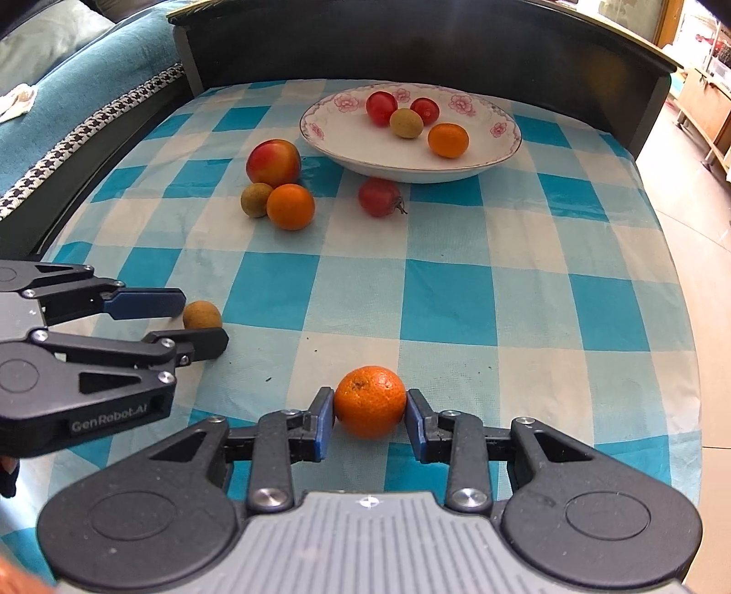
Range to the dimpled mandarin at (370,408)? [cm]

12.7 cm.

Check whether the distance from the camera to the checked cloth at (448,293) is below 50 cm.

Yes.

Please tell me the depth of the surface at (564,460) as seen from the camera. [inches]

2.8 in.

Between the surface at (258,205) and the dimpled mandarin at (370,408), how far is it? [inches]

6.7 in.

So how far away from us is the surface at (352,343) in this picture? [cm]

18.7 cm.

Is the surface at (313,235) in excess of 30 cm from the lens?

No.

